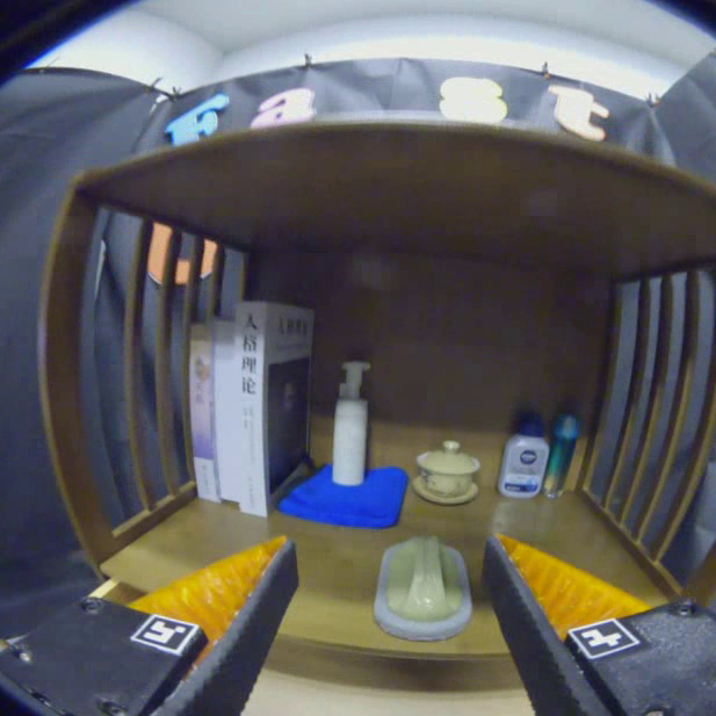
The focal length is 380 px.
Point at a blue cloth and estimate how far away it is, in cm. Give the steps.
Pixel: (361, 506)
Opposite edges: (288, 494), (403, 498)
Apparent size = sqrt((403 - 288)^2 + (498 - 494)^2) = 115 px
Real size ≈ 13.9 cm
Distance = focal length * real size / apparent size = 380 * 13.9 / 115 = 45.9 cm
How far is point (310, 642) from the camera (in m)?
0.221
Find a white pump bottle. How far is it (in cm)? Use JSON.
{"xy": [351, 413], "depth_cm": 49.4}
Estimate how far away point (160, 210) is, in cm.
25.6
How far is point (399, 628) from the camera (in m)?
0.232
